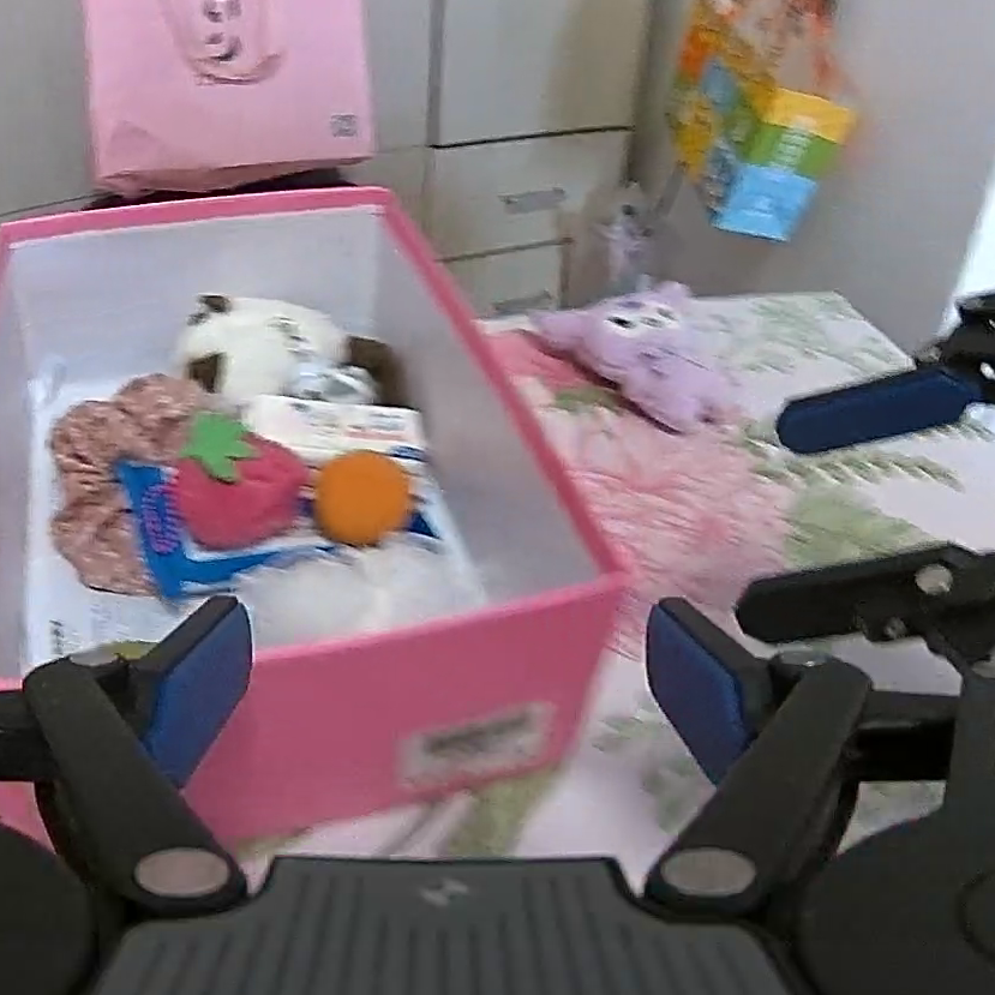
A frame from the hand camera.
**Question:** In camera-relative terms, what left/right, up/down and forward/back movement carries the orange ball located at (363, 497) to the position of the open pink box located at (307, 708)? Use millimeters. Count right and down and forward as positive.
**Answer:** (-6, 47, -122)

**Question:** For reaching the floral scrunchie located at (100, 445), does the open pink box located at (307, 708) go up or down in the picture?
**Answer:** up

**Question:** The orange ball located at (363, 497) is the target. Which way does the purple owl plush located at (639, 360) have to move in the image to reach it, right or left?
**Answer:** left

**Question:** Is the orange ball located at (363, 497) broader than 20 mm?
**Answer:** Yes

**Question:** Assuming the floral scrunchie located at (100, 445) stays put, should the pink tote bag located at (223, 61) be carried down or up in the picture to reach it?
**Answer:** down

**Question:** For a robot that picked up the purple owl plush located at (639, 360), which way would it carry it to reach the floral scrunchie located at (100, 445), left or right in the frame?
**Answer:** left

